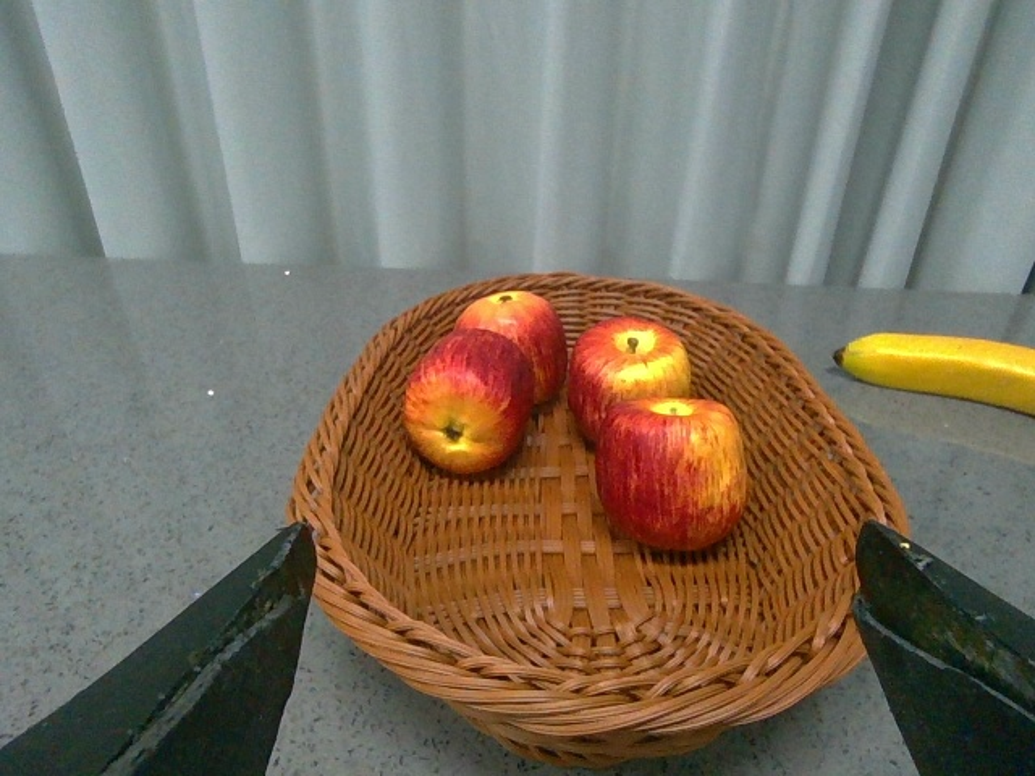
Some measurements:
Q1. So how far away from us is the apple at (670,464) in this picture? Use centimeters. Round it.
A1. About 26 cm

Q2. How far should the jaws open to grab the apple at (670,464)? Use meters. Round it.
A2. About 0.06 m

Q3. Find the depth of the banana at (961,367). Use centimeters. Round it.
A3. About 44 cm

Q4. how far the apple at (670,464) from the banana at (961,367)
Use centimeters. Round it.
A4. About 30 cm

